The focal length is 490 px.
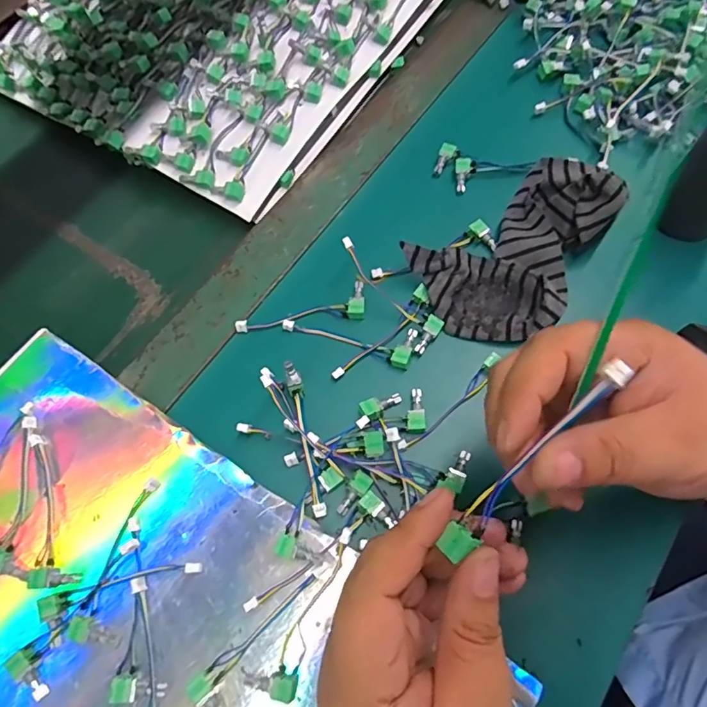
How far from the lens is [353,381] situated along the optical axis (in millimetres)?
336

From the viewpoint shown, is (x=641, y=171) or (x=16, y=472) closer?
(x=16, y=472)

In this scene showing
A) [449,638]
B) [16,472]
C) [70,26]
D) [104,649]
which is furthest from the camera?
[70,26]

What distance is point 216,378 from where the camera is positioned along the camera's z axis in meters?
0.340

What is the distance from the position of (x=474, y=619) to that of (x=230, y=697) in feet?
0.570

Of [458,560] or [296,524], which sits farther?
[296,524]

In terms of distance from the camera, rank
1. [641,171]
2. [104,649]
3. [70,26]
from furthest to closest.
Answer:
[70,26] → [641,171] → [104,649]

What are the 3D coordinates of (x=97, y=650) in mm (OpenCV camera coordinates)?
(-142, 165, 274)

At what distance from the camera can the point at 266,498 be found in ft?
0.976

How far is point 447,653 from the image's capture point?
0.167 meters

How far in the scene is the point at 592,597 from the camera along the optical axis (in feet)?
0.913

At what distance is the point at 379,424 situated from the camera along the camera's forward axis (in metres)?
0.315

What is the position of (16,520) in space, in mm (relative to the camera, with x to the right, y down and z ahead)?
(-206, 102, 303)

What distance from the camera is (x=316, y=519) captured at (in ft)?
0.971

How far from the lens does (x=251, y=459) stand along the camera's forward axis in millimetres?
311

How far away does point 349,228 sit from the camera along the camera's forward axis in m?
0.388

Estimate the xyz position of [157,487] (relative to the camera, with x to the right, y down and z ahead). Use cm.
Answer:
(-11.9, 8.1, 30.1)

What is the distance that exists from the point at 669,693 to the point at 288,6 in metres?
0.611

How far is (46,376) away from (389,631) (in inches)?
11.55

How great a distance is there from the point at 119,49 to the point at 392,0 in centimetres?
25.1

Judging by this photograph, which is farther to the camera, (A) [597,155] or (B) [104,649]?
(A) [597,155]

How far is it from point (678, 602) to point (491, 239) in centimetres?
34.3

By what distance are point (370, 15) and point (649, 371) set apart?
42.4cm
